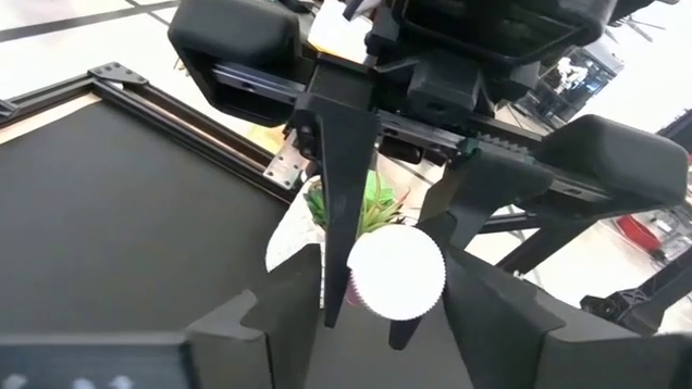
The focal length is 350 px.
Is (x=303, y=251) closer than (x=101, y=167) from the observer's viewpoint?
Yes

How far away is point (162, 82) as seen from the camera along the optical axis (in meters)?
0.606

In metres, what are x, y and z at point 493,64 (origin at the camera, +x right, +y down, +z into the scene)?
(0.049, -0.043, 0.116)

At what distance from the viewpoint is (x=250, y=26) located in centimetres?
11.0

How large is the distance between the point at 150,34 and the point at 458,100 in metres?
2.674

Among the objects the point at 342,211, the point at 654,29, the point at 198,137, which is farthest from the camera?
the point at 654,29

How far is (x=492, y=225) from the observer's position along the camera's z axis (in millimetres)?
539

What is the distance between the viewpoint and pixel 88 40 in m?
1.890

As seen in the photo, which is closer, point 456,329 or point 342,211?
point 456,329

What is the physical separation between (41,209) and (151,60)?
6.721 ft

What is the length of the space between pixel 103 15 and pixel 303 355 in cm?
272.1

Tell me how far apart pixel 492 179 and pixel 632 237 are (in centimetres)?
569.6

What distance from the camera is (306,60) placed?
13.1 centimetres

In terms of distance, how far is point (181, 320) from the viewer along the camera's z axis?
36.0 centimetres

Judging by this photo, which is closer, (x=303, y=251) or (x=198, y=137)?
(x=303, y=251)

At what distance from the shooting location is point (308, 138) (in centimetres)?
13.6

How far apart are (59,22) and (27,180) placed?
82.69 inches

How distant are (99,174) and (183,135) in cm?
13.8

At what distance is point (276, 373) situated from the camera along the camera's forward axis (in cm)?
6.4

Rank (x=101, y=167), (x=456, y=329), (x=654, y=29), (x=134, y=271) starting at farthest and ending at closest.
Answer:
(x=654, y=29) → (x=101, y=167) → (x=134, y=271) → (x=456, y=329)

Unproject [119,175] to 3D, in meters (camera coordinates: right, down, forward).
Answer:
(-0.285, -0.024, 0.442)

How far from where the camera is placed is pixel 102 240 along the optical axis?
0.376 m

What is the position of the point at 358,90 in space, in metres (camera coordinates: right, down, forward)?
(0.004, -0.034, 0.117)
